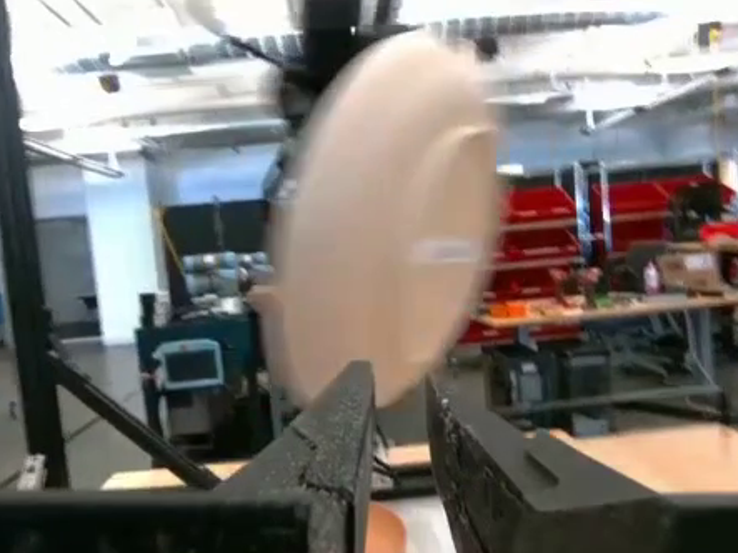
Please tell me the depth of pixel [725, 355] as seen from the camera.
roughly 3.89 m
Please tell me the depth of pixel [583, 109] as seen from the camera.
roughly 4.80 m
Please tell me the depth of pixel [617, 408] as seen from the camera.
roughly 3.27 m
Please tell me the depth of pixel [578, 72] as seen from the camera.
roughly 4.65 m
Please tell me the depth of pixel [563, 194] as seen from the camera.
roughly 4.06 m
